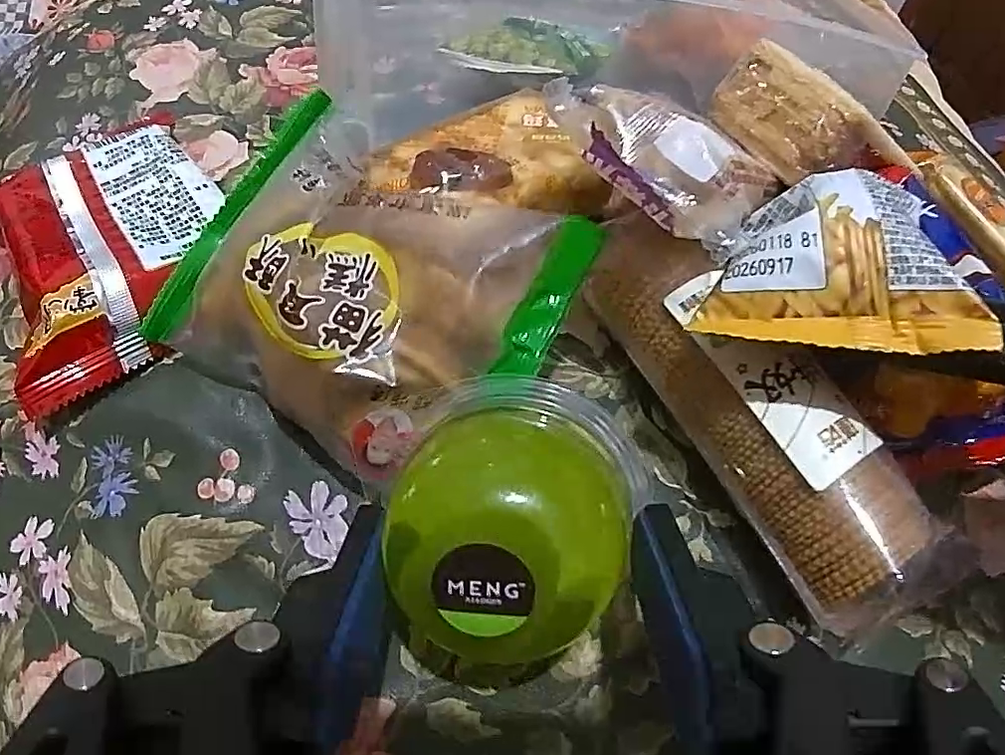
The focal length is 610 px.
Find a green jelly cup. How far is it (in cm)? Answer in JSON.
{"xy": [507, 554], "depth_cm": 9.4}
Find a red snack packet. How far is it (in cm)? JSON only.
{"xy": [90, 258], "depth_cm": 14.3}
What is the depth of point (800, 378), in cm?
12.5
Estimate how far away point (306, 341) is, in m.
0.122
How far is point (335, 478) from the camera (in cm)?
14.4
